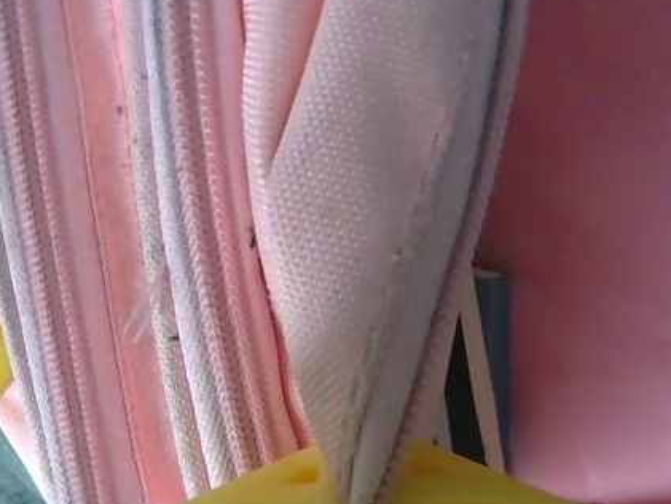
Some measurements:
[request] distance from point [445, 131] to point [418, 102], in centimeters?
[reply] 0.5 cm
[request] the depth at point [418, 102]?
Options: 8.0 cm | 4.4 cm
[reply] 8.0 cm
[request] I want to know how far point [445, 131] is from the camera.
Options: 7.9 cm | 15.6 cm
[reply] 7.9 cm
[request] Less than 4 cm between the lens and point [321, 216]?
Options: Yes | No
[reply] No
